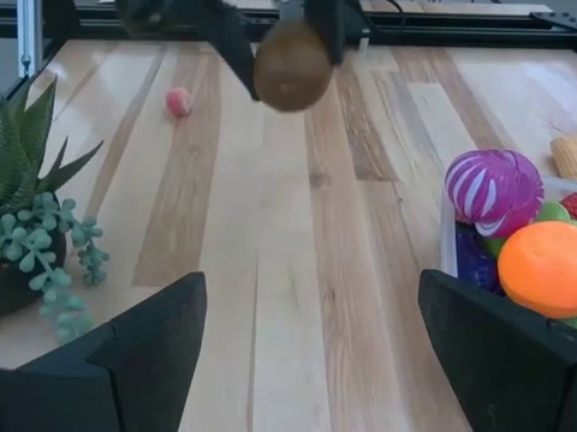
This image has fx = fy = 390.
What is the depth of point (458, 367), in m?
0.087
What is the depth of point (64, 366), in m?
0.058
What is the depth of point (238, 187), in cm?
34.7
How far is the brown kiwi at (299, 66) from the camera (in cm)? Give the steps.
Actual size ≈ 4.6 cm
Endpoints: (254, 66), (331, 66)
Size in pixels = 331 − 254 = 77 px
Depth = focal length × actual size / size in pixels = 390 × 4.6 / 77 = 23.3 cm
